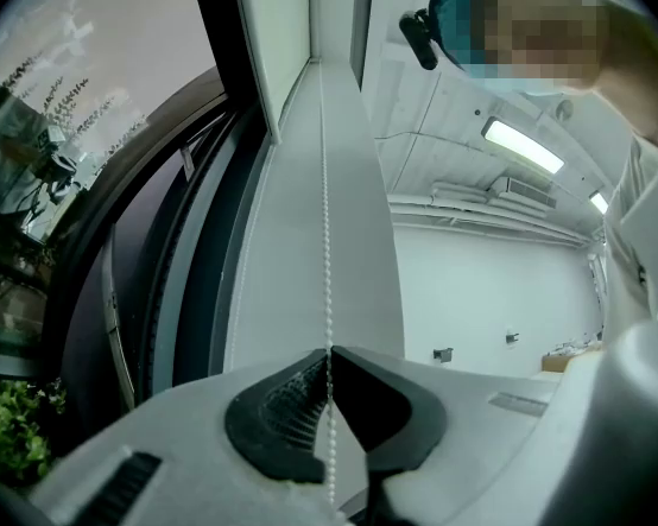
Of the spot at (374, 127) and the spot at (456, 323), the one nearer the lens is the spot at (374, 127).
The spot at (291, 319) is at a depth of 0.7ft.
In this image, the depth of the spot at (432, 245) is roughly 6.3ft.
Along the camera's viewing axis, the spot at (311, 341) is 0.7ft out.
From the camera's viewpoint, the closer of the spot at (480, 255) and the spot at (450, 347) is the spot at (450, 347).
